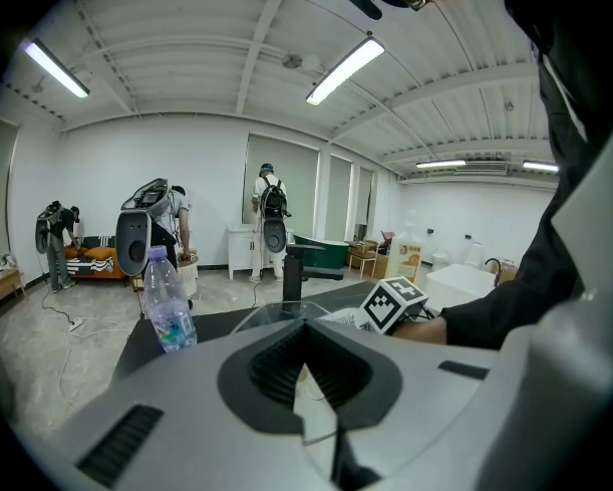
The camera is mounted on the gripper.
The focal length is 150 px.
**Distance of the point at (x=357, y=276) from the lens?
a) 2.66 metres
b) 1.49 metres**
a)

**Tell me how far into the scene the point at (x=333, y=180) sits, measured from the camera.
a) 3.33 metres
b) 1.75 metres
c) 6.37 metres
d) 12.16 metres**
a)

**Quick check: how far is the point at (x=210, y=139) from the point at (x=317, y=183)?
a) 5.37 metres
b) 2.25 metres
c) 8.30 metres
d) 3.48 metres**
b)

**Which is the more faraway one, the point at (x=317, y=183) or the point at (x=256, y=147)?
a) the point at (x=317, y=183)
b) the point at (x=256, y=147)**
a)

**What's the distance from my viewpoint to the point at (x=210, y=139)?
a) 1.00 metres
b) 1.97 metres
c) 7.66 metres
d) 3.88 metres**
b)

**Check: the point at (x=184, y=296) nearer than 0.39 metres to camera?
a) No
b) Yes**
b)

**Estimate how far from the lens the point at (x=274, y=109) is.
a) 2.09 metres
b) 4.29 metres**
a)

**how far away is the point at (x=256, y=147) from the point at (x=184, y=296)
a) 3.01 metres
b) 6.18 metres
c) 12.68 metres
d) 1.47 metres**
a)

